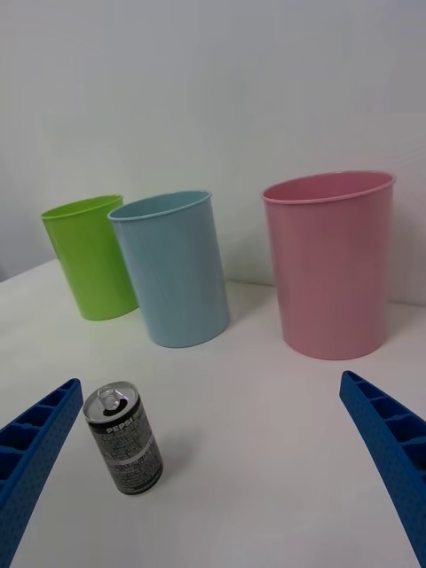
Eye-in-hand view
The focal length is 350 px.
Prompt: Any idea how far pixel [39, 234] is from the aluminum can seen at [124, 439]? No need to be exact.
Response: 1072 mm.

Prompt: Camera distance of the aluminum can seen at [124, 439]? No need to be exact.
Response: 315 mm.

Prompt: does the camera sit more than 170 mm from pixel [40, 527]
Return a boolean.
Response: True

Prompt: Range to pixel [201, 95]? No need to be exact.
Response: 619 mm.

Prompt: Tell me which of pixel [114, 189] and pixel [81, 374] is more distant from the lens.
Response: Pixel [114, 189].

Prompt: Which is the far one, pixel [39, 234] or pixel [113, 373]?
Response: Pixel [39, 234].

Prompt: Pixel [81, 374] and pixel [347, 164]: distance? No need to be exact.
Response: 530 mm.

